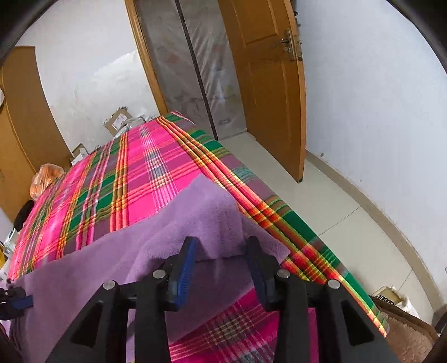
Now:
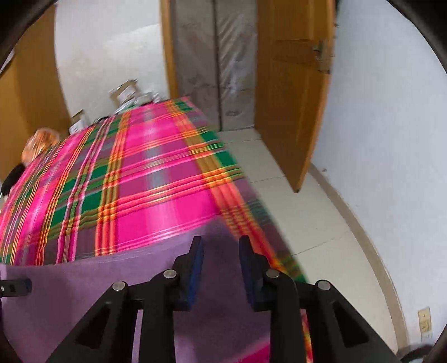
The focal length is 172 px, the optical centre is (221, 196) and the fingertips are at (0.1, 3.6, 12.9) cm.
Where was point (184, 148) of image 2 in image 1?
[179, 146]
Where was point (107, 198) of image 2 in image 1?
[118, 195]
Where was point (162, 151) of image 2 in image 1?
[161, 153]
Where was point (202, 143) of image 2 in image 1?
[194, 139]
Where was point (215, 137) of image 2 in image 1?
[204, 133]
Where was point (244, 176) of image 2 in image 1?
[230, 153]
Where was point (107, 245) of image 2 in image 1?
[120, 226]
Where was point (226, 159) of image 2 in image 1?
[216, 145]
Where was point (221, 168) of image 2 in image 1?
[212, 151]
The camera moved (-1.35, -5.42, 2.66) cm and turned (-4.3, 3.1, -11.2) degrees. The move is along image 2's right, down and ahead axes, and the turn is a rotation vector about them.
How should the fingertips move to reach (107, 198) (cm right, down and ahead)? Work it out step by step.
Match in image 1: (118, 195)
Lens distortion: too large to triangulate
Depth ≈ 19.7 cm
Right of the camera ≈ -15.6 cm
Down from the camera ≈ 0.2 cm
From the fingertips = (right, down, depth) − fingertips = (-15.6, 0.2, 19.7) − (0.1, 3.6, 12.9) = (-15.7, -3.4, 6.8) cm
Between the fingers? no
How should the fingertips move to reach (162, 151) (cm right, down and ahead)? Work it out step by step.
Match in image 1: (161, 153)
Lens distortion: too large to triangulate
Depth ≈ 26.5 cm
Right of the camera ≈ -9.8 cm
Down from the camera ≈ -7.4 cm
From the fingertips = (right, down, depth) − fingertips = (-9.8, -7.4, 26.5) − (0.1, 3.6, 12.9) = (-9.9, -11.0, 13.6) cm
Between the fingers? no
